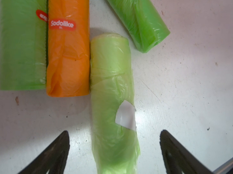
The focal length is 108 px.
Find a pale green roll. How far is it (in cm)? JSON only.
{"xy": [112, 82], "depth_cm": 10.9}
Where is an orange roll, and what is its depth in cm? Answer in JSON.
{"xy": [68, 48], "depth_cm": 10.6}
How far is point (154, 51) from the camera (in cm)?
18.0
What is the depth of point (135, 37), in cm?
14.9
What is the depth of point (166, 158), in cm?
8.1
